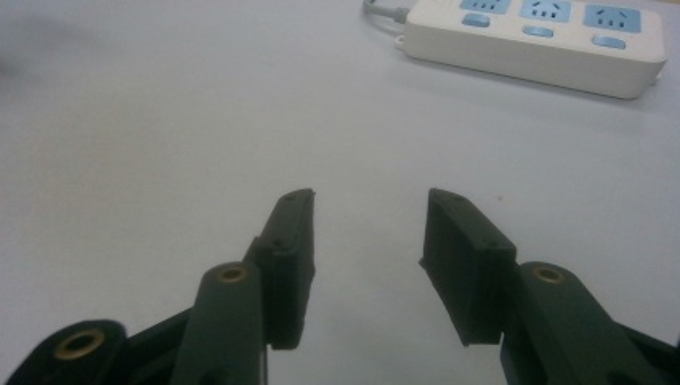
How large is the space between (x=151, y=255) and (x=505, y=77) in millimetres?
260

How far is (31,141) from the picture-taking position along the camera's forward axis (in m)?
0.241

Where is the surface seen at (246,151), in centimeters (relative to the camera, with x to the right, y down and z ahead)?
(-6.0, -2.6, 22.4)

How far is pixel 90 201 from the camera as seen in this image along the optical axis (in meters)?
0.205

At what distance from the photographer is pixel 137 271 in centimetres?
17.5

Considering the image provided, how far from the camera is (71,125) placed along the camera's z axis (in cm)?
24.9

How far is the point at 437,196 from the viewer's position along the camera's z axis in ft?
0.305

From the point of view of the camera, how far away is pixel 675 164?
19.7 centimetres

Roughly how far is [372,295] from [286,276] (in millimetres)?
97

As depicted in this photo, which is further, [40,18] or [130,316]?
[40,18]

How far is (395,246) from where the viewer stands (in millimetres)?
175

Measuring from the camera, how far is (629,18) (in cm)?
23.6

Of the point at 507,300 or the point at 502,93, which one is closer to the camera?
the point at 507,300

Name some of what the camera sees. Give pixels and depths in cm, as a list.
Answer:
- power strip (536, 40): 22.9 cm

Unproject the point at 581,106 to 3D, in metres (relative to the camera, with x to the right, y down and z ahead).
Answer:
(0.161, -0.057, 0.231)

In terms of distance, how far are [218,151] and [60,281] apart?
0.108m

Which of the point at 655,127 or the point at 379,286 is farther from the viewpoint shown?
the point at 655,127

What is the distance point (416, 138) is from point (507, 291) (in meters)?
0.162
